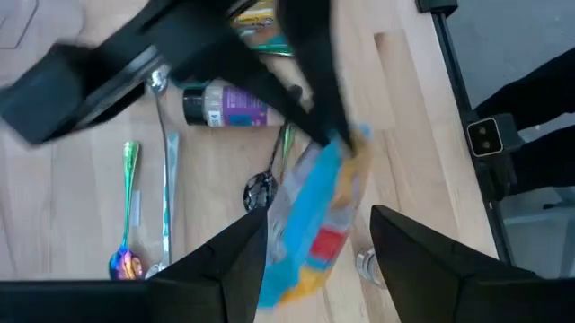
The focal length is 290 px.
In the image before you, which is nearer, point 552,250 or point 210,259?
point 210,259

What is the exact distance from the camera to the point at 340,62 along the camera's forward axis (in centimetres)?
38.3

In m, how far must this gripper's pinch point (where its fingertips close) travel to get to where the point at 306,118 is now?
0.038

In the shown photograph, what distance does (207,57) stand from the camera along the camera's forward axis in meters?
0.093

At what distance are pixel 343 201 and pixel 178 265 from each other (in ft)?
0.261

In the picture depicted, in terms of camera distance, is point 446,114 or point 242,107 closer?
point 242,107

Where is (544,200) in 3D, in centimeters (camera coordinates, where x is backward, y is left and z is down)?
(-118.9, -105.4, 14.9)

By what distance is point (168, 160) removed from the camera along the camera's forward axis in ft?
1.136

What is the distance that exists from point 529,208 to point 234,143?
53.35 inches

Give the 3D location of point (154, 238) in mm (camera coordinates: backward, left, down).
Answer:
(-334, 155, 85)

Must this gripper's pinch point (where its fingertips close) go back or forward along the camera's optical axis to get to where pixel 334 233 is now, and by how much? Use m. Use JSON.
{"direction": "forward", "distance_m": 0.021}

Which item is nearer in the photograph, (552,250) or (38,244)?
(38,244)

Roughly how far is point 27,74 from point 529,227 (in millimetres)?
1558

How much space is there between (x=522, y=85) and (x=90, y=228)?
1.129 metres

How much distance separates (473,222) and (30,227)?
0.528m

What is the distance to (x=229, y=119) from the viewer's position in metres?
0.323

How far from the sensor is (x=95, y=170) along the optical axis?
1.109 feet

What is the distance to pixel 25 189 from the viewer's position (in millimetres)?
328

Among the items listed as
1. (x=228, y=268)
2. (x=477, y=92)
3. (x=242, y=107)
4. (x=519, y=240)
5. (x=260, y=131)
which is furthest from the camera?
(x=477, y=92)

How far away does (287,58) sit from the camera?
0.377 m

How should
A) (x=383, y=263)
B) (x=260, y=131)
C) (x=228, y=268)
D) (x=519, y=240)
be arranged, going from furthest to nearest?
(x=519, y=240), (x=260, y=131), (x=383, y=263), (x=228, y=268)

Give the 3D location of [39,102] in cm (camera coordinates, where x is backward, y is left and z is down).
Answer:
(-8.7, 7.5, -1.9)

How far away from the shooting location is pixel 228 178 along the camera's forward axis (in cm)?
35.0

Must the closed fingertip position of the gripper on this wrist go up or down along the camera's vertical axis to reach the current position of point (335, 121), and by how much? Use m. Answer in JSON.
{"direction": "up", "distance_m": 0.036}

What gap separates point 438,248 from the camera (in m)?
0.070

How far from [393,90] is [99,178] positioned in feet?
1.247

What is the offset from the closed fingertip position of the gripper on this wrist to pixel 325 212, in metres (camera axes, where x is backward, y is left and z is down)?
(-0.017, -0.005, 0.002)
